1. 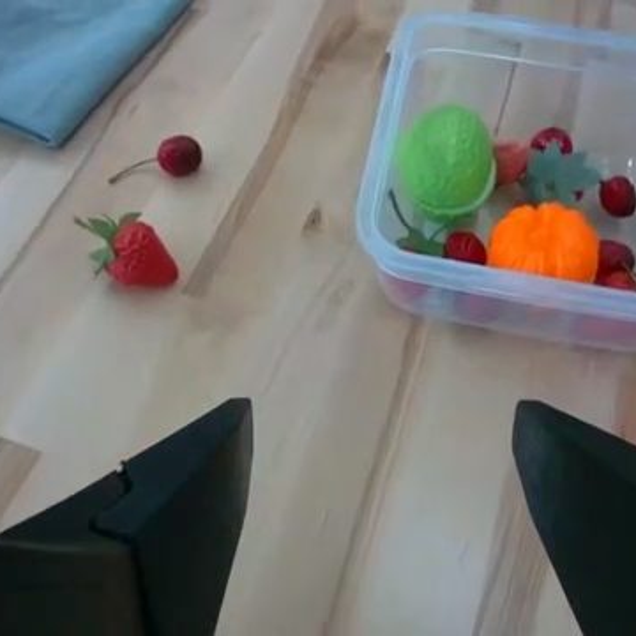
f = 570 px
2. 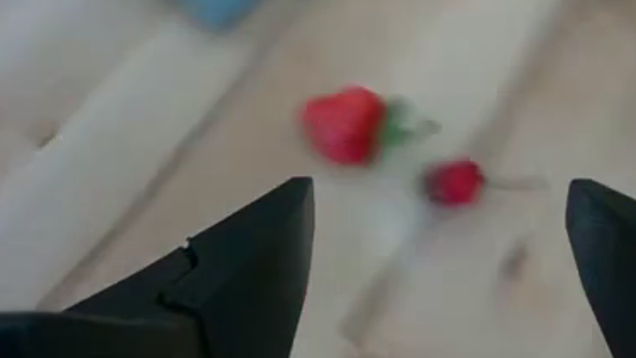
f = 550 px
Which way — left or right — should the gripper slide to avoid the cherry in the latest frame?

left

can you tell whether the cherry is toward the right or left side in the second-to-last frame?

left

